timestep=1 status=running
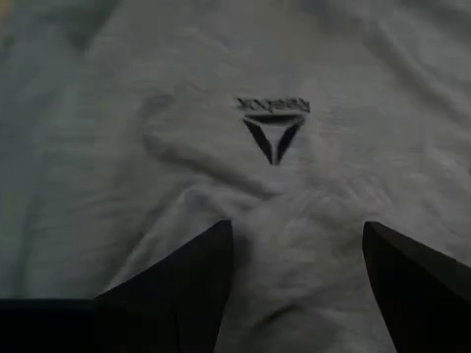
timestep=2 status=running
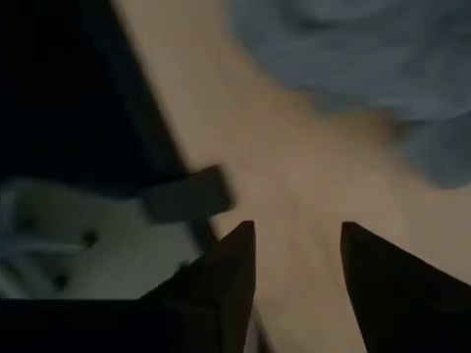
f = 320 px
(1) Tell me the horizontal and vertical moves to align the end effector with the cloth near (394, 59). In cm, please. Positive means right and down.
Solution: (4.1, -5.6)
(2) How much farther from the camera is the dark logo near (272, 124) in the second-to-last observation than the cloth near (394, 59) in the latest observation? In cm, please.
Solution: 4.6
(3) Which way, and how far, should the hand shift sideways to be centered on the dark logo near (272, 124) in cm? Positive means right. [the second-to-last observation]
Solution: -0.9
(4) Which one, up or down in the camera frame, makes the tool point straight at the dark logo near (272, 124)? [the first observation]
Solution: up
